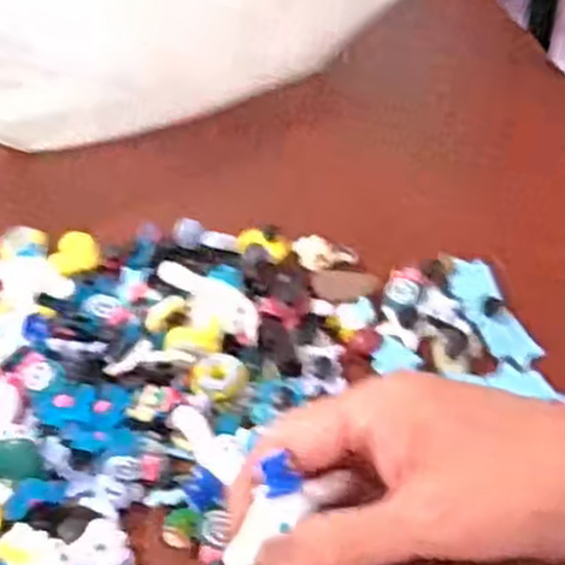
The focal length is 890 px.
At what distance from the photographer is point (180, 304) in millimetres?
407

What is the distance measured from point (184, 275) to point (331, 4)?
0.20 metres

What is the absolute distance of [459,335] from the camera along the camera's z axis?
39.0cm

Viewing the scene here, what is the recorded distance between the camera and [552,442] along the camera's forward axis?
253 mm

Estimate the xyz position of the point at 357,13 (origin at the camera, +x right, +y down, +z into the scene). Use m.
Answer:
(0.043, -0.146, 0.525)

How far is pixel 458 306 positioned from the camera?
0.41 meters

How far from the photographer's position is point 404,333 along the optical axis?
1.335ft

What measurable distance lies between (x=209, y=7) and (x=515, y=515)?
0.36 m

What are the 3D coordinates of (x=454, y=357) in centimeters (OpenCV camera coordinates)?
(7.7, 3.4, 39.2)

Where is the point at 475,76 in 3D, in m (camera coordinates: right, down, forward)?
(0.112, -0.115, 0.532)

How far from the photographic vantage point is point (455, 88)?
525 mm

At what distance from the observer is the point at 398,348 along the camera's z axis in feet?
1.31

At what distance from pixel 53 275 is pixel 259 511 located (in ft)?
0.69

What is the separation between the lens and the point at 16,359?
40.8 cm

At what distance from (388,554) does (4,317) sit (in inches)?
9.69

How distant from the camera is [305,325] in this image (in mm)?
413
